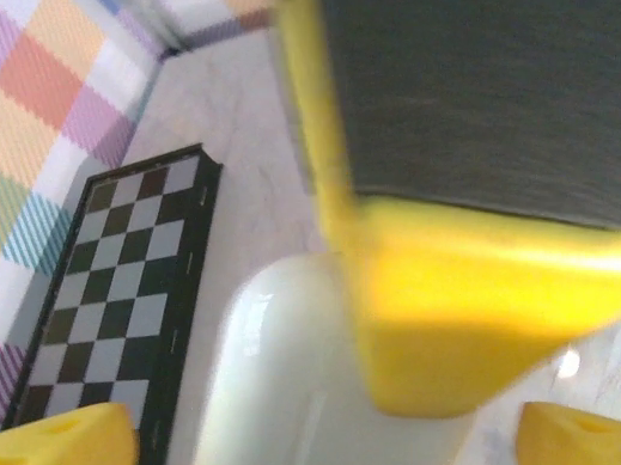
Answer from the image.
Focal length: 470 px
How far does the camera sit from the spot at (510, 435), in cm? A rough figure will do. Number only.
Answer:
29
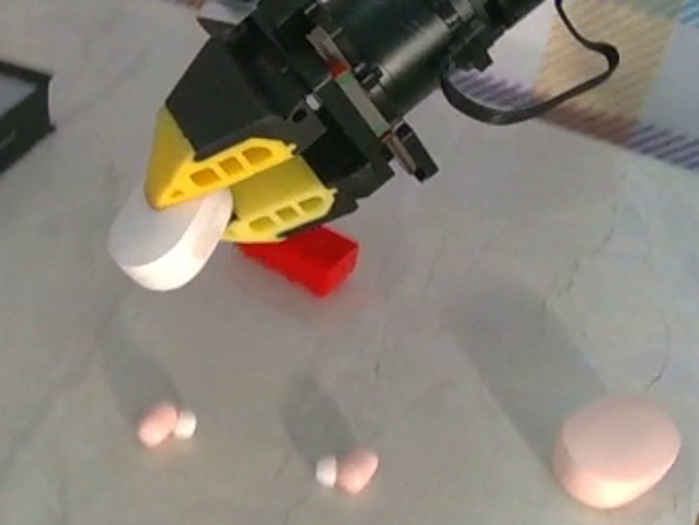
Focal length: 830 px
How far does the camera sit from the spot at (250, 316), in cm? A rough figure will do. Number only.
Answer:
44
